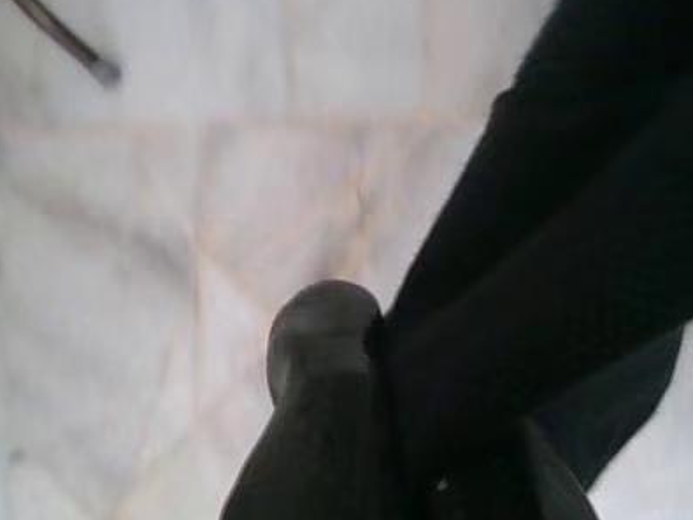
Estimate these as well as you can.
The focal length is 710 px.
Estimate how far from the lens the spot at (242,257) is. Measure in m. I'd say 0.781 m.
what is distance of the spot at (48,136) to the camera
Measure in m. Looks like 0.860 m.
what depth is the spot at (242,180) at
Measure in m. The camera is 0.775 m from the spot at (242,180).
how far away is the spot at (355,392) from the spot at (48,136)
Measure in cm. About 88.5 cm.
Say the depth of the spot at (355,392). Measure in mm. The depth is 70 mm.
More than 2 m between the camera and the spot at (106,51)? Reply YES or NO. NO
